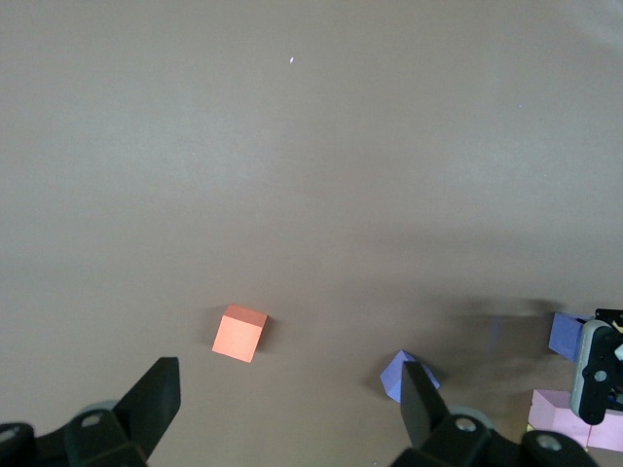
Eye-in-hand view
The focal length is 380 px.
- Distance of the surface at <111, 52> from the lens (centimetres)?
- 56.1 cm.
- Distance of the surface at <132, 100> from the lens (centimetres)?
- 57.1 cm.
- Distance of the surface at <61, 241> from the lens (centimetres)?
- 59.9 cm.
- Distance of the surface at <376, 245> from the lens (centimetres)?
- 60.6 cm.
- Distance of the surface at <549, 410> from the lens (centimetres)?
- 60.2 cm.
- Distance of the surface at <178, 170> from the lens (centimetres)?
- 58.6 cm.
